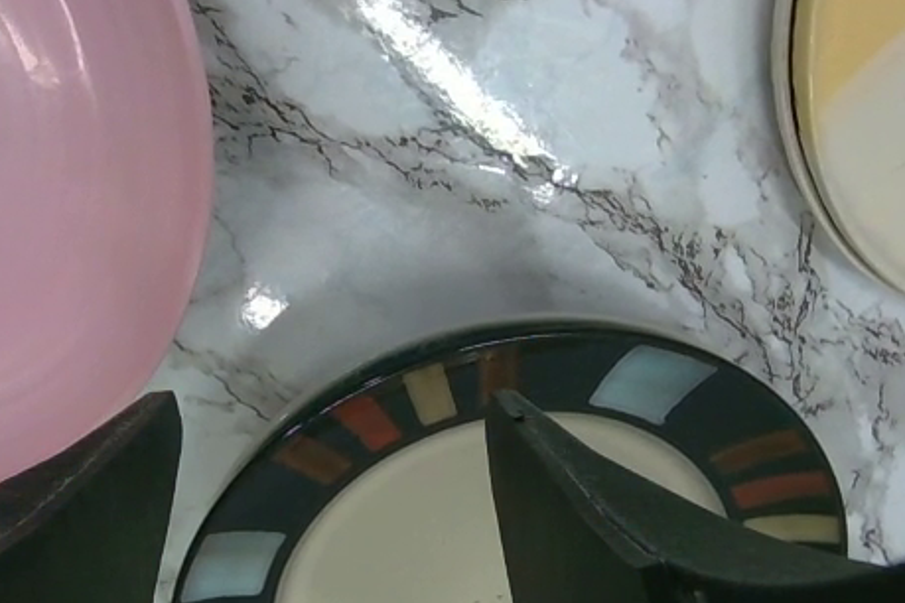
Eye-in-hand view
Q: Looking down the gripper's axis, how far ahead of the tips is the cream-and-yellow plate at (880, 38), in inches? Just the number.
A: 4.3
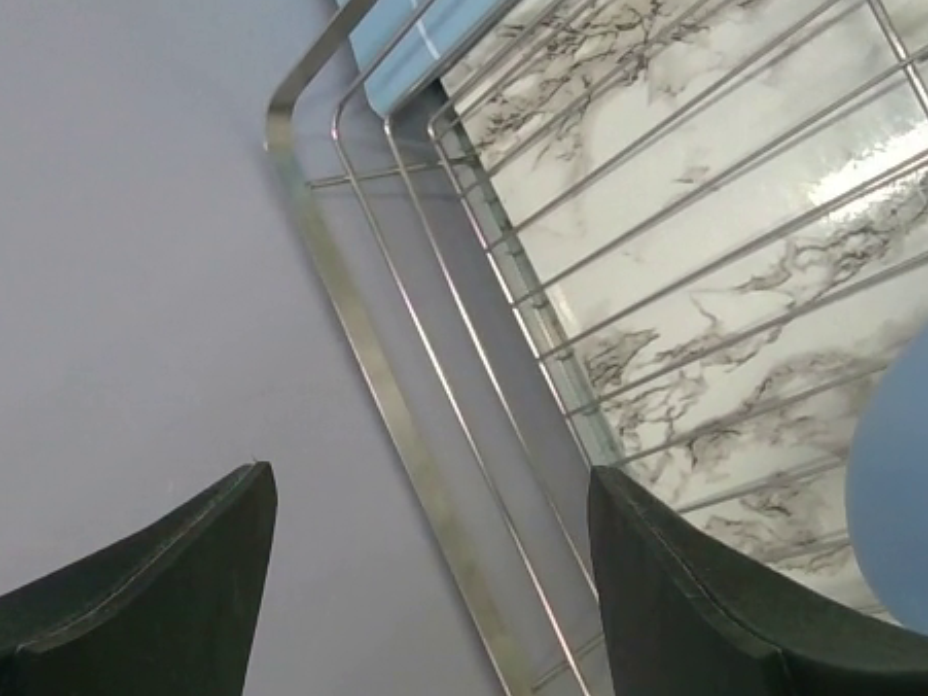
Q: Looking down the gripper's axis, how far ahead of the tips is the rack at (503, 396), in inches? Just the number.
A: 6.2
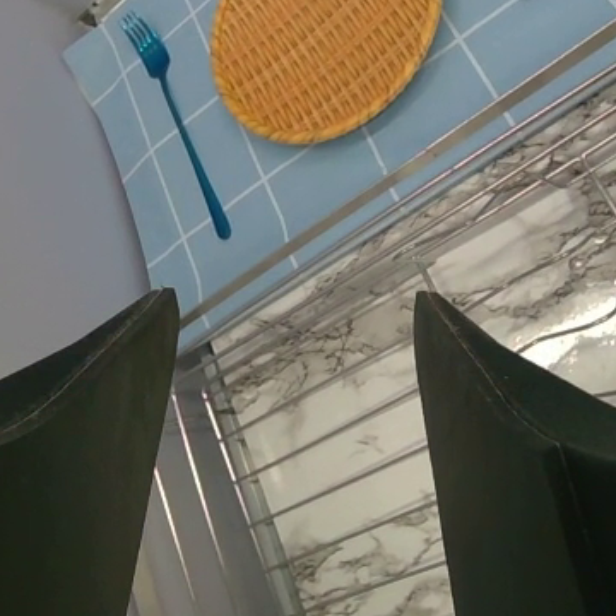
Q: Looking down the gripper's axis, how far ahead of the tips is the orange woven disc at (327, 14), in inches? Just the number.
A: 13.0
